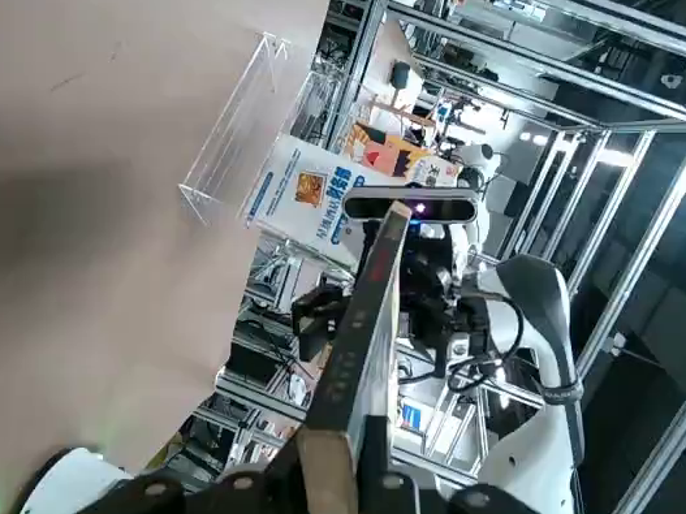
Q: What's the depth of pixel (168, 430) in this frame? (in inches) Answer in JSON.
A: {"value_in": 45.6}
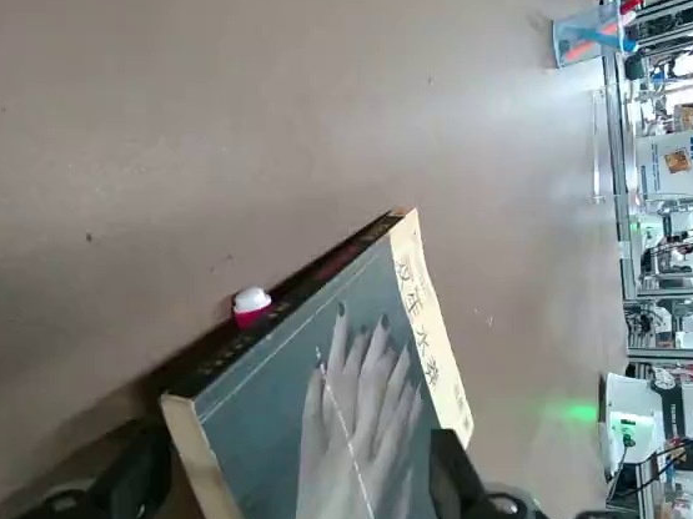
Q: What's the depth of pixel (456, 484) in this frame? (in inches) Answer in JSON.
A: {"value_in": 4.2}
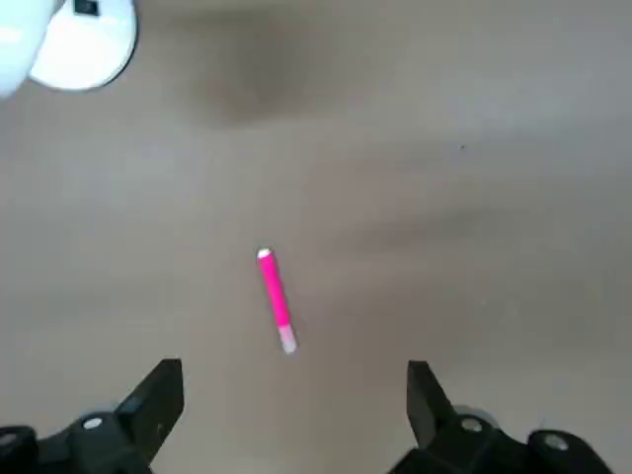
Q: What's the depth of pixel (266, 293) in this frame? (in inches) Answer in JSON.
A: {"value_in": 18.3}
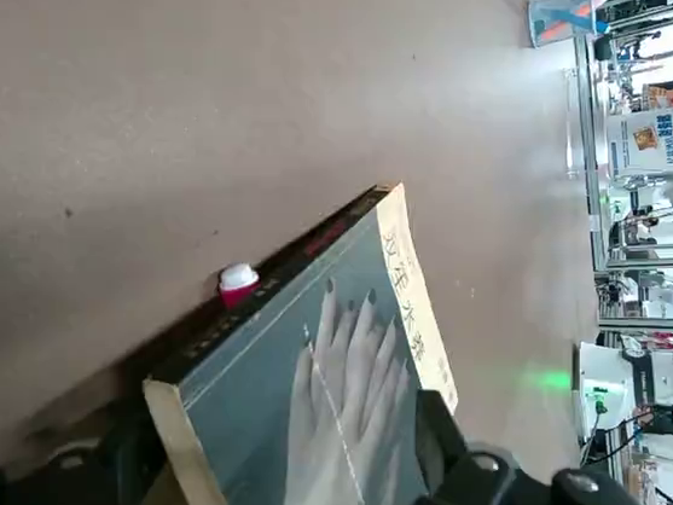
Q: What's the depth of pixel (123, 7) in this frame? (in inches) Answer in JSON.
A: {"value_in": 5.9}
